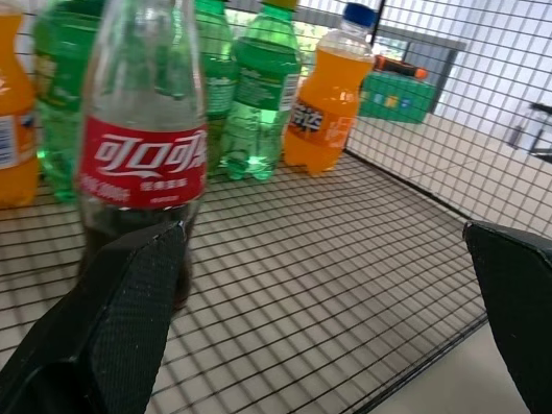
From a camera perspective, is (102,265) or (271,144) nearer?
(102,265)

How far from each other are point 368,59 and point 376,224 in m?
0.149

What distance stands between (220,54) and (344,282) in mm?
175

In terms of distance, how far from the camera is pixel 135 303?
72 mm

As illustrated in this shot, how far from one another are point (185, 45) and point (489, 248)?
0.124m

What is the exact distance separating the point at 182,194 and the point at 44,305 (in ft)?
0.325

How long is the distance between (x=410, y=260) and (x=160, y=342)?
257mm

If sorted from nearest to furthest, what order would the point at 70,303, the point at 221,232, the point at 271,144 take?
the point at 70,303, the point at 221,232, the point at 271,144

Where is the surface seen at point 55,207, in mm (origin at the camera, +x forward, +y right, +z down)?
(271, -144, 0)

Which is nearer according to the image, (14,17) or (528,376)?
(528,376)

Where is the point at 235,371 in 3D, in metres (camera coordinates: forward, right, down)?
(0.192, -0.019, 0.077)

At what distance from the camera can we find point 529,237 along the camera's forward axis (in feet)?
0.259

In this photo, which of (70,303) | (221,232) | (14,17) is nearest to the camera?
(70,303)

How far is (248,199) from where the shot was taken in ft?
1.119

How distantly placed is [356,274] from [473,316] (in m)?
0.079

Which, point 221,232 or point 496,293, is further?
point 221,232

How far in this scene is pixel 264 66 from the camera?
31.3 cm

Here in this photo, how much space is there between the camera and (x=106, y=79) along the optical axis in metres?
0.147

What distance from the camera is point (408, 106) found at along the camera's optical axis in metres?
0.689

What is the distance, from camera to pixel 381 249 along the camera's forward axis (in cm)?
31.5

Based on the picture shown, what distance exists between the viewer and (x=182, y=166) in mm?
162

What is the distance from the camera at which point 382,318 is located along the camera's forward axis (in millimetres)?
244

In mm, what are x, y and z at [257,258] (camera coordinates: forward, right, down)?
(272, -12, 33)
